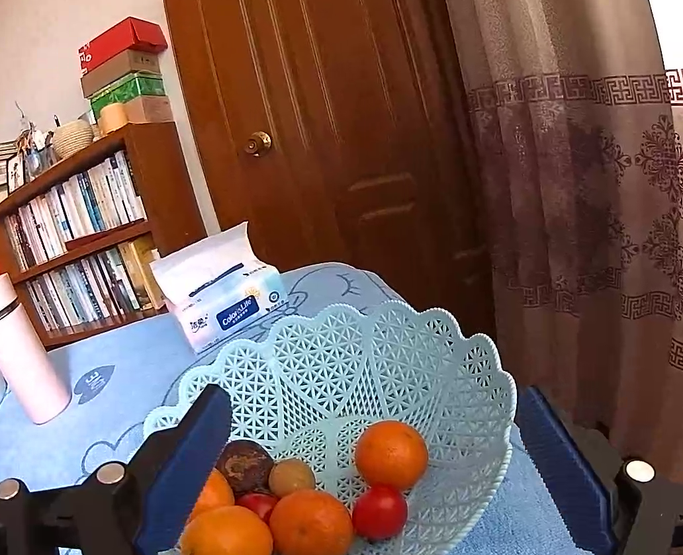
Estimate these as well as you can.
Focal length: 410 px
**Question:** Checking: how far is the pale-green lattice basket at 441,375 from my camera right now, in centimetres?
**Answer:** 23.7 centimetres.

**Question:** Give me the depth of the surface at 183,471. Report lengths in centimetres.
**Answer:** 8.2 centimetres.

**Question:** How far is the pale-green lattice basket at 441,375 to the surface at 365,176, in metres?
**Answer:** 0.952 metres.

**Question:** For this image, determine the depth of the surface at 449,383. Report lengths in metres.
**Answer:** 0.230 metres.

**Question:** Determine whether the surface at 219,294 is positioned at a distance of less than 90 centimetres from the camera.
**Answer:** Yep.

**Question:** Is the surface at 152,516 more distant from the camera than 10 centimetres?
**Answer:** Nope.

